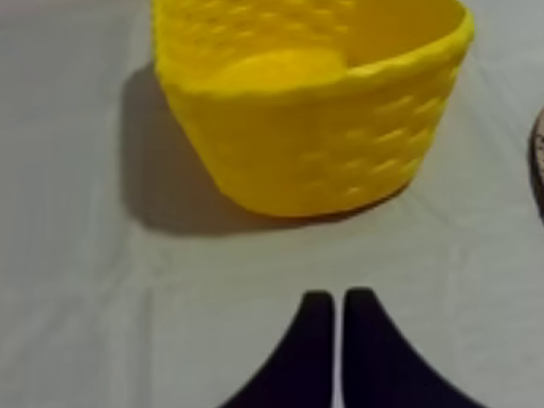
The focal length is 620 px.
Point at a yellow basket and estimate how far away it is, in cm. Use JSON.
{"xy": [316, 32], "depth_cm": 53.5}
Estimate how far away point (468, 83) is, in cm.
50.3
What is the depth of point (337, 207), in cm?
38.0
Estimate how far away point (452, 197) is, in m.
0.403
